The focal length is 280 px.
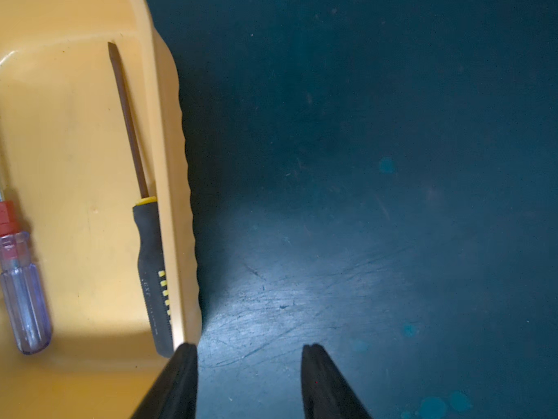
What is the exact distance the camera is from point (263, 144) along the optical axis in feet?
0.62

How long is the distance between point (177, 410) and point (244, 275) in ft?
0.42

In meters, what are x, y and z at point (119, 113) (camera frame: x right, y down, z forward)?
(-0.113, -0.064, 0.178)

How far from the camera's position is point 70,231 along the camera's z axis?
0.18m

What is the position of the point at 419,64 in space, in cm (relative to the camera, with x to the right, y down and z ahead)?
(8.8, -8.7, 19.1)

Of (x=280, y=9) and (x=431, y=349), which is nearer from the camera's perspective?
(x=280, y=9)

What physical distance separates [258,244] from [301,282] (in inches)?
1.55

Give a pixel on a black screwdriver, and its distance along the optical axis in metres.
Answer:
(151,262), 0.165 metres

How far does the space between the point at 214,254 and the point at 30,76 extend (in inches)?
7.03

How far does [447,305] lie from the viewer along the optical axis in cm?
20.7

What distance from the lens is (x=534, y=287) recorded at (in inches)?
8.23

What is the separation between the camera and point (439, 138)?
0.645ft

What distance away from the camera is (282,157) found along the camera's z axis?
0.627 feet

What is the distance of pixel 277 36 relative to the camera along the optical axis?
0.18 meters

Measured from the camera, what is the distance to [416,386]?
0.21 metres

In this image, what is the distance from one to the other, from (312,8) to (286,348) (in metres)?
0.22

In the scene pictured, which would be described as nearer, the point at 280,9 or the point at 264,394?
the point at 280,9

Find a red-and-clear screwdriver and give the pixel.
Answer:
[21, 279]
